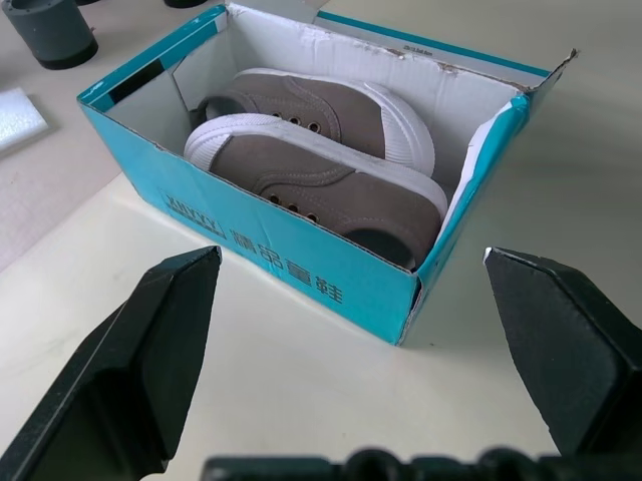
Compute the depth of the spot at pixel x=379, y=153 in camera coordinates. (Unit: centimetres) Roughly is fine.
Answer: ~24 centimetres.
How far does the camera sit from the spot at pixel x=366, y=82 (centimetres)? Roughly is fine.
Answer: ~25 centimetres.
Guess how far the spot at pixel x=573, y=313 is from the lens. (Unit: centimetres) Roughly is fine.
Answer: ~7 centimetres.
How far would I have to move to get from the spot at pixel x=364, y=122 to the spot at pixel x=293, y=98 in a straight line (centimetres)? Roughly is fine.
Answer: ~5 centimetres.
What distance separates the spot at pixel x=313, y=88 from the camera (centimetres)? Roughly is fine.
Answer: ~26 centimetres.
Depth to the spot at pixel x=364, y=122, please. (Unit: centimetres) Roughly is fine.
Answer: ~24 centimetres.
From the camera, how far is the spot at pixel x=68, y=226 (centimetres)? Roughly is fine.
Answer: ~29 centimetres.
